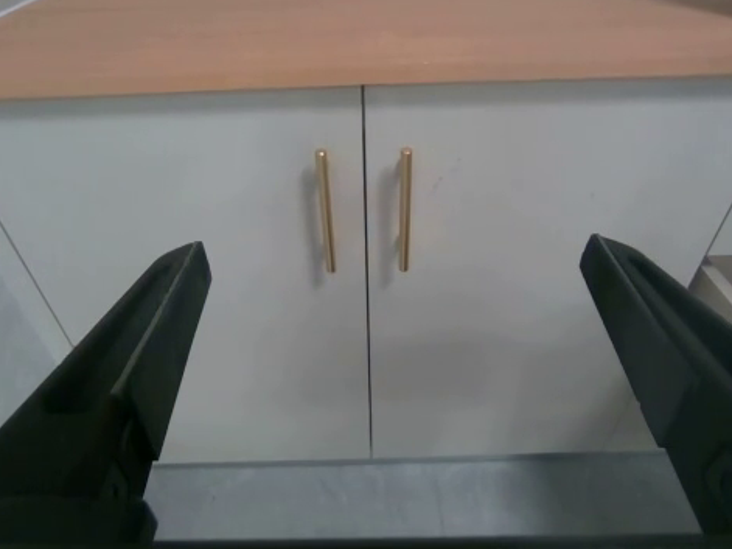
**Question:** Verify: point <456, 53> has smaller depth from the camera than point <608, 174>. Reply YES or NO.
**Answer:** YES

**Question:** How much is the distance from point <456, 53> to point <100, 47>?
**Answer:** 31.6 centimetres

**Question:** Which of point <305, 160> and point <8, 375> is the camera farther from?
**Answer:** point <8, 375>

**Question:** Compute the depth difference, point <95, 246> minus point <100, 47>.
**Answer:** 8.8 centimetres

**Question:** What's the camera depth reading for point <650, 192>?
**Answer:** 51.7 centimetres

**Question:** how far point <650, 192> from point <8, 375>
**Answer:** 75.9 centimetres

